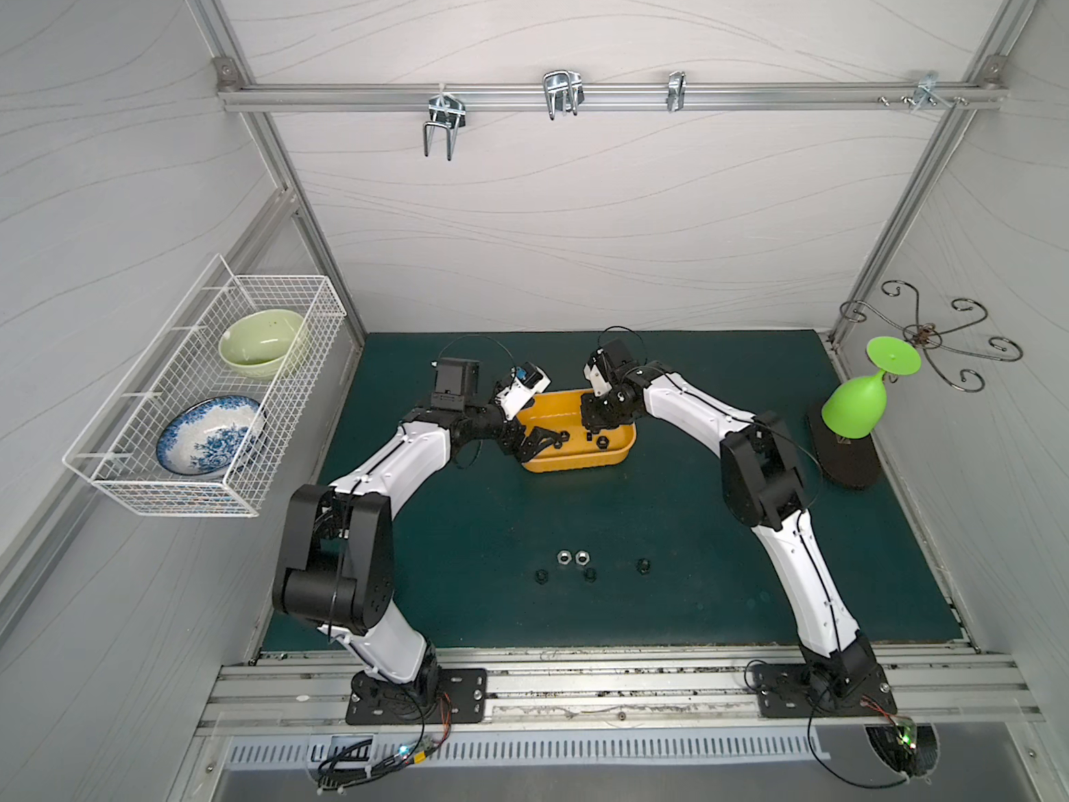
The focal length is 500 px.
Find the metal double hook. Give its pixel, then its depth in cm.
(446, 110), 79.7 cm
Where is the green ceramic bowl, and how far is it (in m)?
(255, 344), 0.732 m
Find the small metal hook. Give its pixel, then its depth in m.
(675, 100), 0.791 m
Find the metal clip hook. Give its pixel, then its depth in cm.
(564, 90), 77.1 cm
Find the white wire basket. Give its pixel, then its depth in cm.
(208, 417), 64.9 cm
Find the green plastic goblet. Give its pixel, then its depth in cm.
(855, 408), 80.3 cm
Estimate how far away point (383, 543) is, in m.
0.477
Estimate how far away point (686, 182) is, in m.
0.963
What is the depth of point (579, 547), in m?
0.892
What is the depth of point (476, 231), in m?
1.074
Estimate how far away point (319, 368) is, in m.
0.744
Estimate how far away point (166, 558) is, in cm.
67.3
